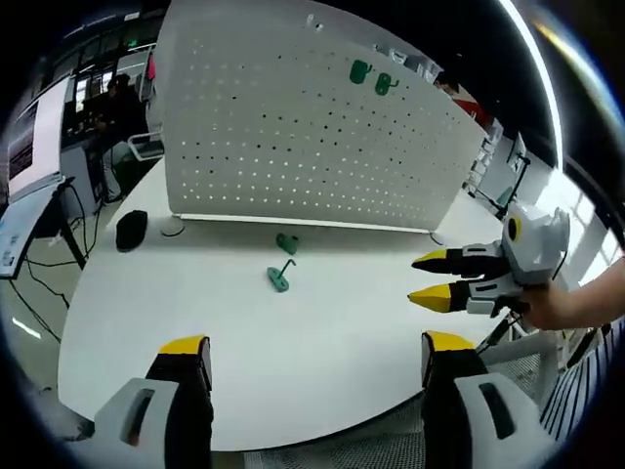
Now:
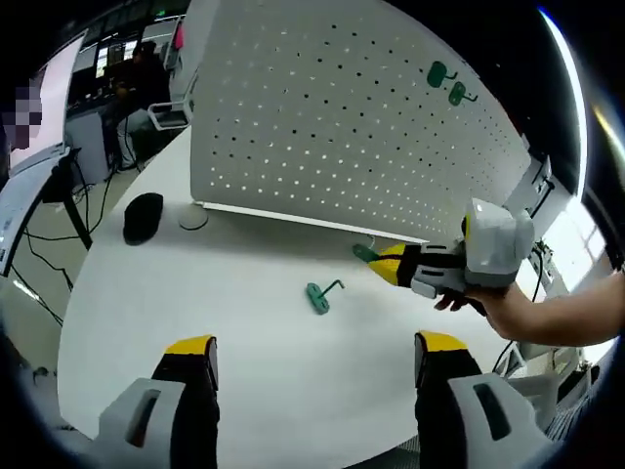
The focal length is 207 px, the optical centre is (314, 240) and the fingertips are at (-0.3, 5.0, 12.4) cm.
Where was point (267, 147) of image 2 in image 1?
[225, 160]
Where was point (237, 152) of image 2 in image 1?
[202, 168]
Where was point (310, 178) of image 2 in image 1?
[263, 181]
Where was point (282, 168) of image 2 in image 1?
[239, 176]
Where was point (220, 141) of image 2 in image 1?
[187, 160]
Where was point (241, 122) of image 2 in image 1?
[202, 143]
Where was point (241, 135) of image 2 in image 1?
[203, 153]
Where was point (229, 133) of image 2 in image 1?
[194, 153]
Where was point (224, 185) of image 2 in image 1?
[194, 196]
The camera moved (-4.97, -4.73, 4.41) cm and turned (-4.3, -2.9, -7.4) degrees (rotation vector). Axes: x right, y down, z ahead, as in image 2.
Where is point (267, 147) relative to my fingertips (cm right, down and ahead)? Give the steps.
Same point in image 1: (225, 160)
Lens distortion: too large to triangulate
Depth ≈ 25.5 cm
Right of the camera ≈ -6.4 cm
Down from the camera ≈ -12.7 cm
From the fingertips = (right, down, depth) - fingertips = (-6.4, -12.7, 25.5) - (-0.3, 5.0, 12.4) = (-6.1, -17.7, 13.1) cm
Would the fingertips close on that exact spot? no
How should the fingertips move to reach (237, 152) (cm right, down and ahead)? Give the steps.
Same point in image 1: (202, 168)
Lens distortion: too large to triangulate
Depth ≈ 25.3 cm
Right of the camera ≈ -10.5 cm
Down from the camera ≈ -12.1 cm
From the fingertips = (right, down, depth) - fingertips = (-10.5, -12.1, 25.3) - (-0.3, 5.0, 12.4) = (-10.2, -17.1, 12.9) cm
Would the fingertips close on that exact spot? no
